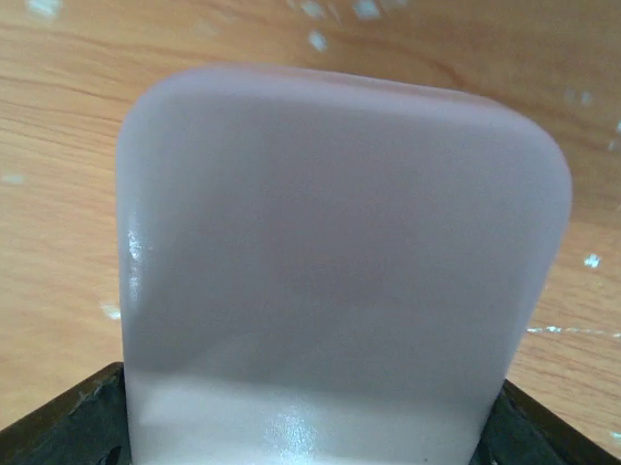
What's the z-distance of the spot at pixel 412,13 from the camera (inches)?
4.9

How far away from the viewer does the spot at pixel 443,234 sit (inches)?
2.6

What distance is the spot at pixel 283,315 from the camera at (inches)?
2.9

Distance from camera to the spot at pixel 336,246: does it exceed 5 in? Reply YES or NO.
NO

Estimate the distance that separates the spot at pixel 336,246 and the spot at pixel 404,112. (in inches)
0.9

